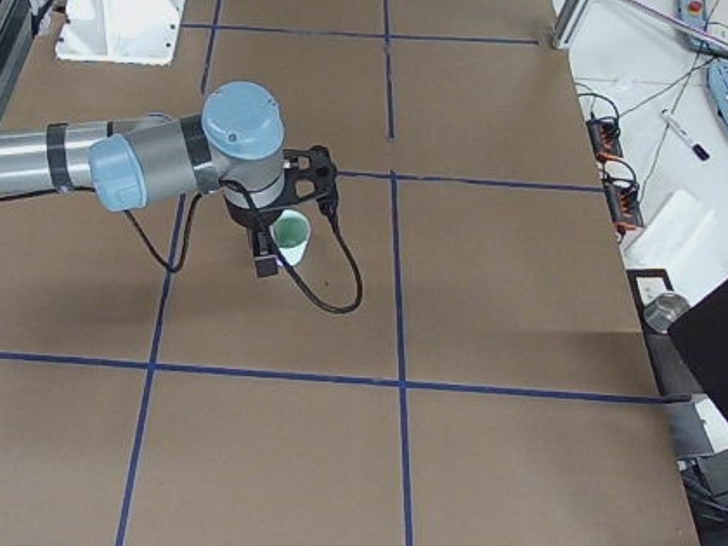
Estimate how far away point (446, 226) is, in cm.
117.7
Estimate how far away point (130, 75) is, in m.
1.394
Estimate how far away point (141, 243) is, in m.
1.152
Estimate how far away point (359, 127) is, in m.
1.308
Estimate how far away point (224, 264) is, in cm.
112.6
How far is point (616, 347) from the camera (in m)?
1.042
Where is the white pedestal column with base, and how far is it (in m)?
(120, 11), 1.383 m
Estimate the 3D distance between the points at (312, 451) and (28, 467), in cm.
41.8
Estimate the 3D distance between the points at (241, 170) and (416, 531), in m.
0.600
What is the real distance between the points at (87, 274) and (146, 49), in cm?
55.1
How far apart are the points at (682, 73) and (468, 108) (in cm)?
61.5
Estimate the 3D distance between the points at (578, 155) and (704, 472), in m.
0.581
